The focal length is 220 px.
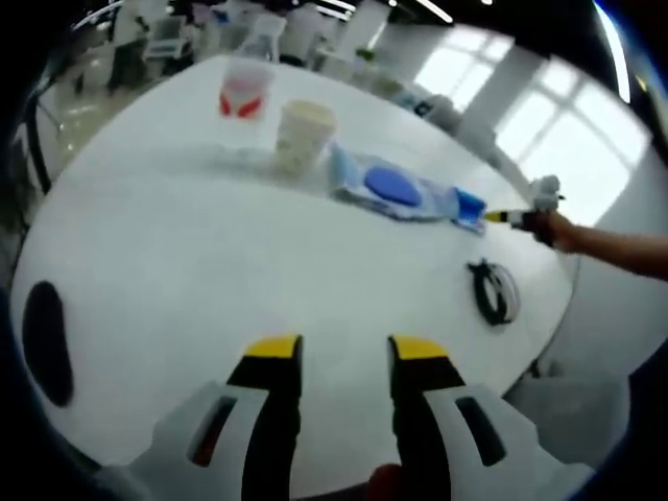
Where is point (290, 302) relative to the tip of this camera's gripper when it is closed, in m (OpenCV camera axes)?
(-0.038, -0.007, 0.041)

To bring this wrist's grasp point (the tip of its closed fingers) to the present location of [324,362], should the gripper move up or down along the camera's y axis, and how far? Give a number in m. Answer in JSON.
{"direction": "down", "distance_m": 0.036}

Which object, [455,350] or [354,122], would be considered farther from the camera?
[354,122]

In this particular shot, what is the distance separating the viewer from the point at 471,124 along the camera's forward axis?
3.958 feet

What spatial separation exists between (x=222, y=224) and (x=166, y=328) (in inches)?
4.02

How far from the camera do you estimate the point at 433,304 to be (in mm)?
230

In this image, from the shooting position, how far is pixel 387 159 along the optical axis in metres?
0.41

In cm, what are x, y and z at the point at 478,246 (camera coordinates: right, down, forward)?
(26.3, 0.3, 37.4)

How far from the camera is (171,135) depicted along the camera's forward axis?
208 mm

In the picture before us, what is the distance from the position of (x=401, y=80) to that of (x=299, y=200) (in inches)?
137.83

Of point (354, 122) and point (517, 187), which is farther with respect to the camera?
point (517, 187)

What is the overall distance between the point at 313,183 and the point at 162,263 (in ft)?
0.63

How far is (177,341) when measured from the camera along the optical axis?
4.26 inches

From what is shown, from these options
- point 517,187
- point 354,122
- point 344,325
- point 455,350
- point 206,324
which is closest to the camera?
point 206,324

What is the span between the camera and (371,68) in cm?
228.7

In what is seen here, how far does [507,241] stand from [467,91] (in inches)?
129.95

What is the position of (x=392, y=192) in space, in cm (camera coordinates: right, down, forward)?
(7.3, -7.7, 31.0)

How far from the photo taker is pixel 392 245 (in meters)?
0.26

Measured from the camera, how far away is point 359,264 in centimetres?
21.8

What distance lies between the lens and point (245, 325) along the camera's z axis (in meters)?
0.14

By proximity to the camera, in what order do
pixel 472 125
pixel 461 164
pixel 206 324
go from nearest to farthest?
pixel 206 324
pixel 461 164
pixel 472 125

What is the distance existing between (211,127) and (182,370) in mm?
305

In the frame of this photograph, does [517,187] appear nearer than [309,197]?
No

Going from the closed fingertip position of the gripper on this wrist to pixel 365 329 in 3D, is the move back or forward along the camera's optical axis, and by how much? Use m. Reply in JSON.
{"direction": "forward", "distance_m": 0.054}

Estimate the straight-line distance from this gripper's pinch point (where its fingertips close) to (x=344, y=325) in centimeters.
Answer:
5.1

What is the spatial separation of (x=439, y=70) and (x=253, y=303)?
173.52 inches

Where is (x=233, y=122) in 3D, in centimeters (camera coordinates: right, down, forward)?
(-11.2, -12.6, 18.3)
